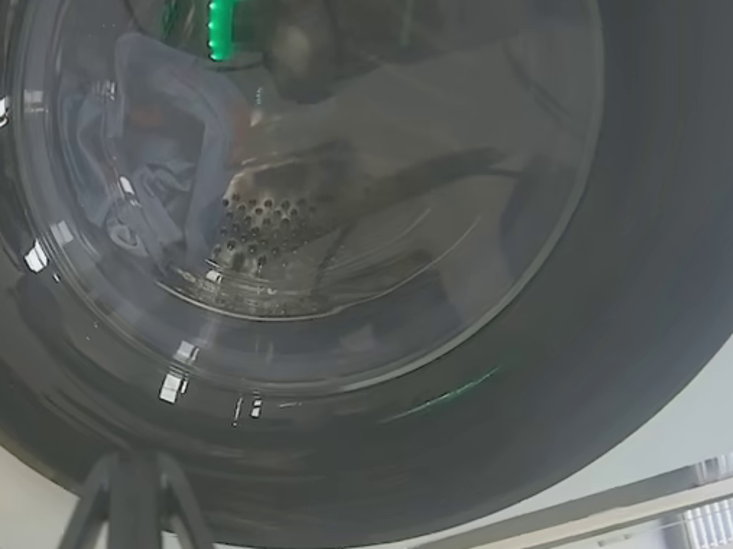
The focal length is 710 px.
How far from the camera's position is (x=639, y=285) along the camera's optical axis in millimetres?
418

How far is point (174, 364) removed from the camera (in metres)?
0.438

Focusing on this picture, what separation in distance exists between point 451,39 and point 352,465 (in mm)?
244

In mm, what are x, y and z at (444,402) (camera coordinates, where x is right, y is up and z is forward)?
(46, -76, 434)

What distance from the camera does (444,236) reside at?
1.437 ft

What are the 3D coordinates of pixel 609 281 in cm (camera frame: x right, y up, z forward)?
(12.4, -0.7, 41.9)

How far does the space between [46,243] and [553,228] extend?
280 millimetres

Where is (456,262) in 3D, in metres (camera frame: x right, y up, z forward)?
(0.050, 0.005, 0.439)

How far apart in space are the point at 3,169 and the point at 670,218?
34.7 cm

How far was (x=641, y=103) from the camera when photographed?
15.48 inches

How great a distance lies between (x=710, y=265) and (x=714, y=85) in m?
0.087

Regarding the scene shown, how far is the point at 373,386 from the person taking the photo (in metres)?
0.438

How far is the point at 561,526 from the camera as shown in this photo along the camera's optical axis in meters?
1.759

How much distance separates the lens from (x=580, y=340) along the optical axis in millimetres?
425

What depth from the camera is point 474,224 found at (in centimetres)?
43.5

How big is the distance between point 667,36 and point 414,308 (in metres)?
0.174

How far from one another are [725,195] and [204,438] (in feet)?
0.977

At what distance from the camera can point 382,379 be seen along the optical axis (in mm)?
438
